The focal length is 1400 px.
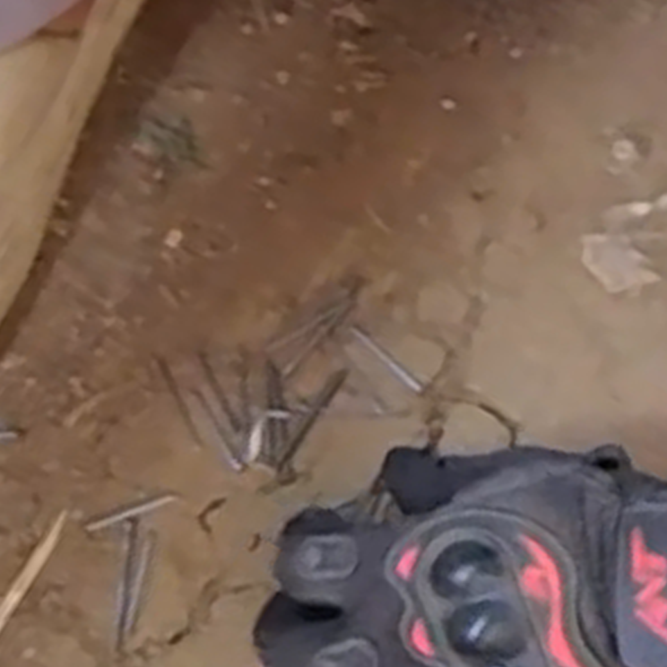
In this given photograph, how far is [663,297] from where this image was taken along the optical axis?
1.864ft

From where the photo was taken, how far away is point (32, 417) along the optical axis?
0.566 metres

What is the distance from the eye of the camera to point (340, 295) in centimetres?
57.9

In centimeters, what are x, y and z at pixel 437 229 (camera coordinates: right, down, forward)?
(4.4, -4.4, 58.7)

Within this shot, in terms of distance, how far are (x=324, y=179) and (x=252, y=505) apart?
14.3 cm

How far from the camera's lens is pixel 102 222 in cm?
59.5

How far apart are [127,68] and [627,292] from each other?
9.33 inches

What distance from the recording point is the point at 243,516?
55.0 cm

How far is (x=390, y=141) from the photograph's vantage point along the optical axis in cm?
60.4

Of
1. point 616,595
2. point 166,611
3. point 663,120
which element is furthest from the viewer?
point 663,120

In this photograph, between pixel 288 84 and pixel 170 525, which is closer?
pixel 170 525

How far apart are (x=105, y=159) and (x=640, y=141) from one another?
0.229 metres

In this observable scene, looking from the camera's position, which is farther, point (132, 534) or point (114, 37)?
point (114, 37)

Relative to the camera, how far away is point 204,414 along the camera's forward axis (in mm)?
563

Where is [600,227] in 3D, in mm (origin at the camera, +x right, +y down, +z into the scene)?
(111, -44, 581)

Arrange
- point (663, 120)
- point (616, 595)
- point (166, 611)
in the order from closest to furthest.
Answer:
point (616, 595), point (166, 611), point (663, 120)

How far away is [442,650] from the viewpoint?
0.448m

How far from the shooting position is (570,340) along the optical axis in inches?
22.33

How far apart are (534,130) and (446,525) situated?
21.2 centimetres

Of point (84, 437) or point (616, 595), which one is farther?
point (84, 437)

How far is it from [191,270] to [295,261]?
4.3cm

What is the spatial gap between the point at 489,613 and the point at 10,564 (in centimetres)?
20.5

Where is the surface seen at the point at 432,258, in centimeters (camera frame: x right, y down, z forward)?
(4.1, -3.1, 58.3)
